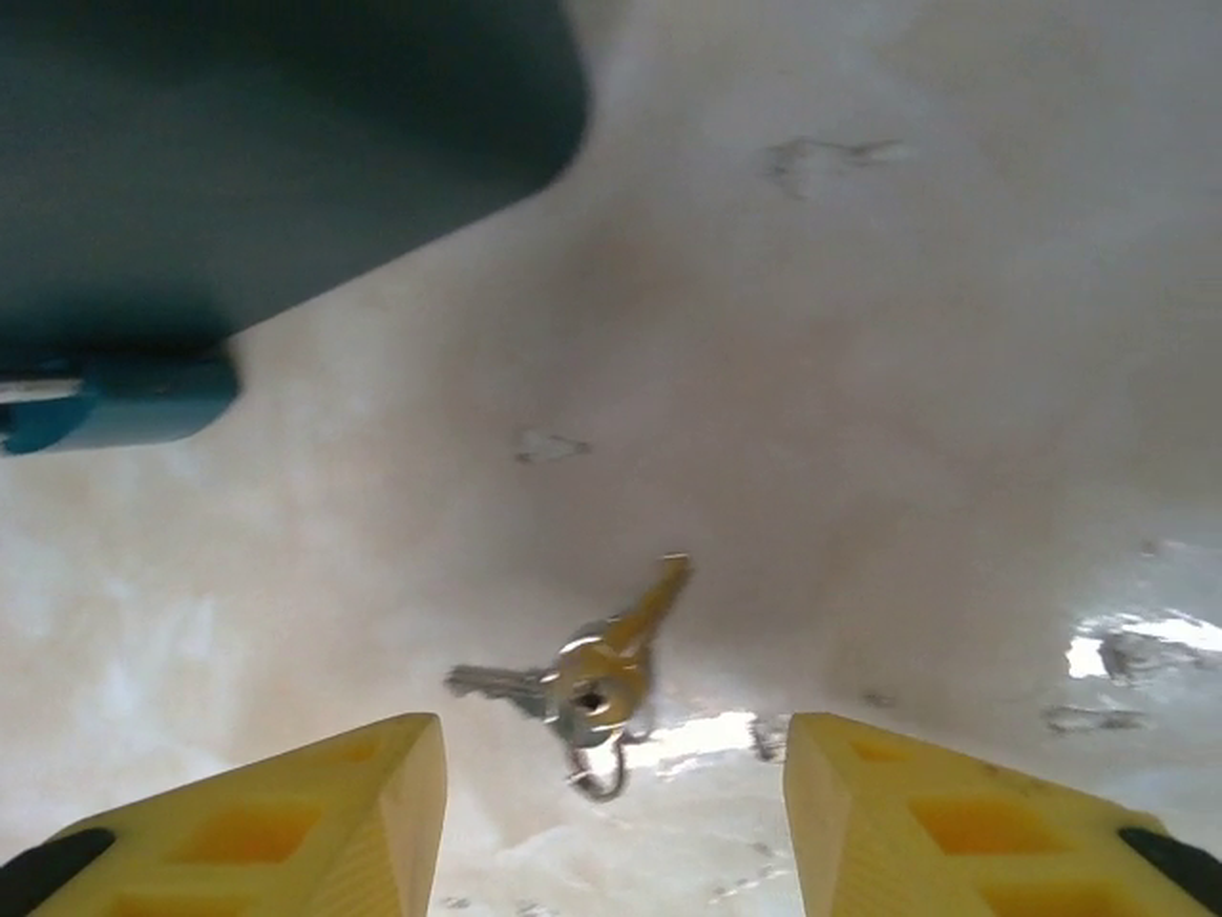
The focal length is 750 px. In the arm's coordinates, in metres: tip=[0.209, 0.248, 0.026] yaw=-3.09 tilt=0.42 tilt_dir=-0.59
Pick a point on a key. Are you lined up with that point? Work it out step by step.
Key: pixel (608, 663)
Going straight down, the gripper lands at: (660, 678)
Offset right in the picture ≈ -0.008 m
Offset up in the picture ≈ 0.001 m
Picture right, in the arm's axes = (cos(yaw), sin(yaw)) = (cos(-3.09), sin(-3.09)) = (-0.999, -0.052)
Picture up, in the arm's axes = (-sin(yaw), cos(yaw)) = (0.052, -0.999)
Move = offset right × picture right + offset up × picture up = -0.008 × (-0.999, -0.052) + 0.001 × (0.052, -0.999) = (0.008, -0.001) m
Target = tip + move = (0.209, 0.248) + (0.008, -0.001) = (0.217, 0.247) m
Distance to move = √(0.008² + (-0.001)²) = 0.008 m
Lined up (within 0.02 m)? 0.008 < 0.02, so yes
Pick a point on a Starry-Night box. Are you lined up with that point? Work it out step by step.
Starry-Night box: pixel (268, 134)
Going straight down, the gripper lands at: (660, 678)
Offset right in the picture ≈ -0.021 m
Offset up in the picture ≈ 0.068 m
Picture right, in the arm's axes = (cos(yaw), sin(yaw)) = (cos(-3.09), sin(-3.09)) = (-0.999, -0.052)
Picture up, in the arm's axes = (-sin(yaw), cos(yaw)) = (0.052, -0.999)
Move = offset right × picture right + offset up × picture up = -0.021 × (-0.999, -0.052) + 0.068 × (0.052, -0.999) = (0.025, -0.067) m
Target = tip + move = (0.209, 0.248) + (0.025, -0.067) = (0.234, 0.181) m
Distance to move = √(0.025² + (-0.067)²) = 0.072 m
Lined up (within 0.02 m)? 0.072 ≥ 0.02, so no
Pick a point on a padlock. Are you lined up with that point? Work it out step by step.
Padlock: pixel (119, 394)
Going straight down, the gripper lands at: (660, 678)
Offset right in the picture ≈ -0.075 m
Offset up in the picture ≈ 0.043 m
Picture right, in the arm's axes = (cos(yaw), sin(yaw)) = (cos(-3.09), sin(-3.09)) = (-0.999, -0.052)
Picture up, in the arm's axes = (-sin(yaw), cos(yaw)) = (0.052, -0.999)
Move = offset right × picture right + offset up × picture up = -0.075 × (-0.999, -0.052) + 0.043 × (0.052, -0.999) = (0.077, -0.039) m
Target = tip + move = (0.209, 0.248) + (0.077, -0.039) = (0.286, 0.209) m
Distance to move = √(0.077² + (-0.039)²) = 0.086 m
Lined up (within 0.02 m)? 0.086 ≥ 0.02, so no
